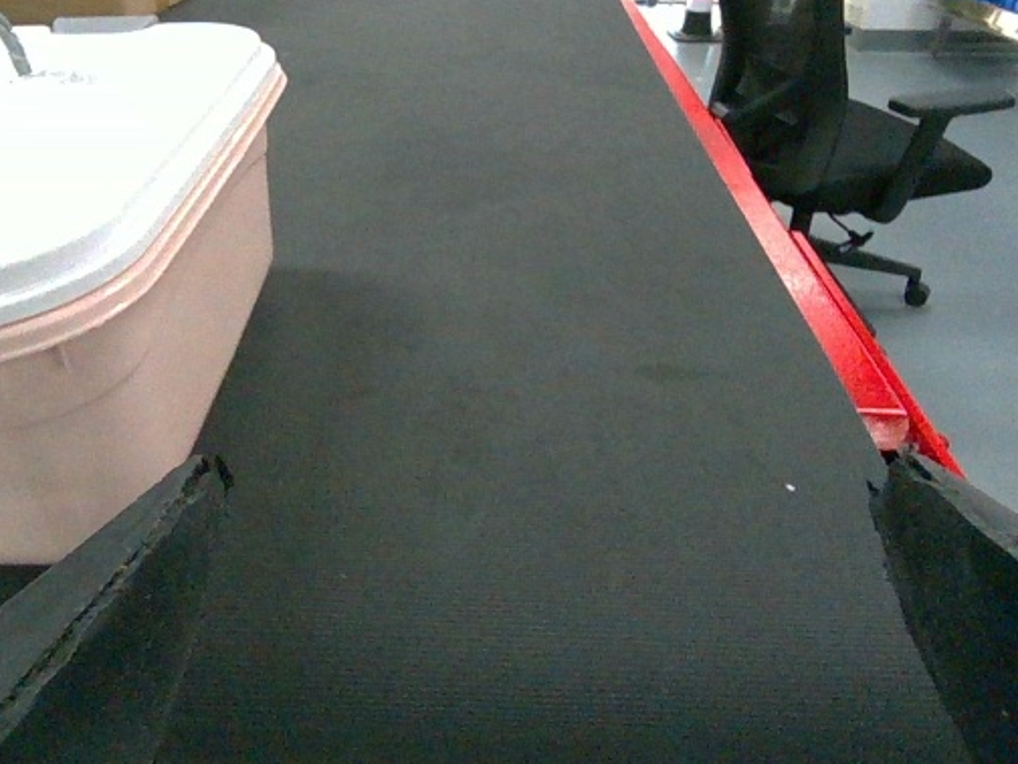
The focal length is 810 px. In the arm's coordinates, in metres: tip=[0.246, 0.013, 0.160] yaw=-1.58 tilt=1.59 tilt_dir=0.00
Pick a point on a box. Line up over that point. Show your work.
Box: at (39, 380)
Spot straight below the gripper: below the picture
Offset right in the picture: about -0.159 m
Offset up in the picture: about 0.146 m
Picture right, in the arm's axes = (cos(yaw), sin(yaw)) = (cos(-1.58), sin(-1.58)) = (-0.009, -1.000)
Picture up, in the arm's axes = (-sin(yaw), cos(yaw)) = (1.000, -0.009)
Move = offset right * picture right + offset up * picture up = -0.159 * (-0.009, -1.000) + 0.146 * (1.000, -0.009) = (0.147, 0.158) m
Goal = tip + move = (0.246, 0.013) + (0.147, 0.158) = (0.393, 0.171) m
Distance to move = sqrt(0.147^2 + 0.158^2) = 0.216 m
Lined up already (within 0.02 m)? 0.216 >= 0.02, so no
